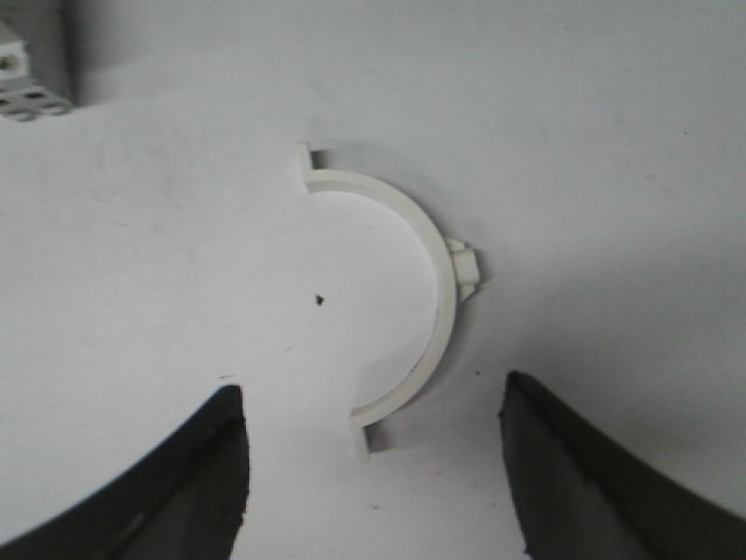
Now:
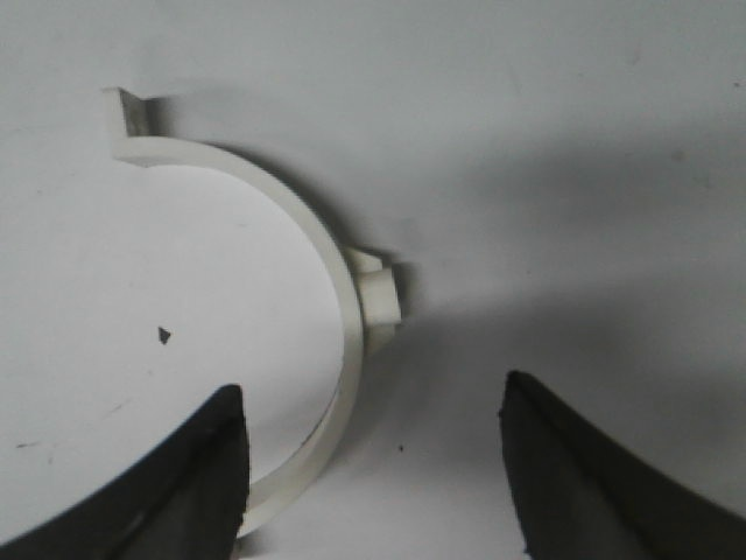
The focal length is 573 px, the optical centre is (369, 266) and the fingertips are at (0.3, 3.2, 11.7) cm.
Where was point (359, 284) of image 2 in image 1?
[453, 257]
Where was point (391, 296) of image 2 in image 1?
[473, 265]
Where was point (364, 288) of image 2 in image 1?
[456, 260]
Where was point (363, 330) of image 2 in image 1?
[456, 286]
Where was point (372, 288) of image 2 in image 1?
[461, 260]
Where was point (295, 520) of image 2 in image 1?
[407, 424]
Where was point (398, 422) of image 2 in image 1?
[476, 354]
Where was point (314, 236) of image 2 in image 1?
[423, 230]
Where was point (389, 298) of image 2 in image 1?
[472, 266]
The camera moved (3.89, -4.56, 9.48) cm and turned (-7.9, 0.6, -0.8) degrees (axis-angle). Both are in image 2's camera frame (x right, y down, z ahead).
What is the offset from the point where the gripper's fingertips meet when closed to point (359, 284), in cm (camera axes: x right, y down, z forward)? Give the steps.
Match in image 1: (453, 257)
Lens distortion: small
Corrected for the turn = (453, 257) rotated by (7.9, -0.6, 0.8) degrees = (448, 179)
Disparity in y = 179 - 284 = -105 px
Pixels from centre = 179 - 266 = -87 px
Depth = (focal length · move down - pixels from centre · move ahead) / disparity = (573 · (-4.56) - (-87) · 9.48) / (-105) = (-2612.88 - (-824.76)) / (-105) = -1788.12 / (-105) = 17.0 cm
Right of the camera = (x - centre x) · depth / focal length = (359 - 369) · 17.0 / 573 = -0.3 cm
Down from the camera = (y - centre y) · depth / focal length = (284 - 266) · 17.0 / 573 = 0.5 cm
Offset = (right, down, depth) - fingertips = (-0.3, 0.5, 17.0) - (0.3, 3.2, 11.7) = (-0.6, -2.7, 5.3) cm
Between the fingers? no
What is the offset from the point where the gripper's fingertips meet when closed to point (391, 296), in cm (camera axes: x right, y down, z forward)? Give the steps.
Match in image 1: (473, 265)
Lens distortion: small
Corrected for the turn = (473, 265) rotated by (7.9, -0.6, 0.8) degrees = (468, 187)
Disparity in y = 187 - 296 = -109 px
Pixels from centre = 187 - 266 = -79 px
Depth = (focal length · move down - pixels from centre · move ahead) / disparity = (573 · (-4.56) - (-79) · 9.48) / (-109) = (-2612.88 - (-748.92)) / (-109) = -1863.96 / (-109) = 17.1 cm
Right of the camera = (x - centre x) · depth / focal length = (391 - 369) · 17.1 / 573 = 0.7 cm
Down from the camera = (y - centre y) · depth / focal length = (296 - 266) · 17.1 / 573 = 0.9 cm
Offset = (right, down, depth) - fingertips = (0.7, 0.9, 17.1) - (0.3, 3.2, 11.7) = (0.4, -2.3, 5.4) cm
Between the fingers? no
